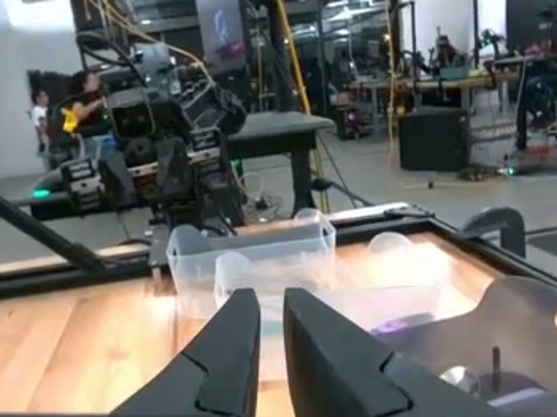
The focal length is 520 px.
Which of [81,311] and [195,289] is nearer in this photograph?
[195,289]

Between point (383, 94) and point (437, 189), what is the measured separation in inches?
61.56

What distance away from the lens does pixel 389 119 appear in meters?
5.268

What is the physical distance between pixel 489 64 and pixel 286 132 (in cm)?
402.2

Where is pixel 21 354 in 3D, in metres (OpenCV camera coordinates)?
(-0.285, 0.162, 0.541)

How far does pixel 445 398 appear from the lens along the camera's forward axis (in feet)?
0.209

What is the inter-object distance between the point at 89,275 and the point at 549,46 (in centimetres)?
441.3

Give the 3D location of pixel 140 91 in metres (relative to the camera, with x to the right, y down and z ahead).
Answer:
(-0.155, -0.131, 0.566)

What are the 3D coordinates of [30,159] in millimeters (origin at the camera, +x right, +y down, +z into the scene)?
(-2478, -493, 4933)

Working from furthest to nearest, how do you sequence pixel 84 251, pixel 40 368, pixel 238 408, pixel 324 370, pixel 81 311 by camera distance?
pixel 84 251 > pixel 81 311 > pixel 40 368 > pixel 324 370 > pixel 238 408

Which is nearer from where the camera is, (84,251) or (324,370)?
(324,370)

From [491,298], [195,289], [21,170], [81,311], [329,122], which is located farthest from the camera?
[21,170]

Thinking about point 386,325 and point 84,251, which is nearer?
point 386,325

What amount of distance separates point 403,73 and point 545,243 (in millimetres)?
2713

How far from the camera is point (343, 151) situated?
210.49 inches

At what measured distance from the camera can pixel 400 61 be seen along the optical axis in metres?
5.174

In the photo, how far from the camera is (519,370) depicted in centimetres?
42.4

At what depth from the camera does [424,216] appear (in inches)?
32.36

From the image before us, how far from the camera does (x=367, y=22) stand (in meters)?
5.208

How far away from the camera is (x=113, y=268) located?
72.4 cm

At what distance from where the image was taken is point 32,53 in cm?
485.6

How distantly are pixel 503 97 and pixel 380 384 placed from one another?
5.324m

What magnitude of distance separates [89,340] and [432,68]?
497.0cm
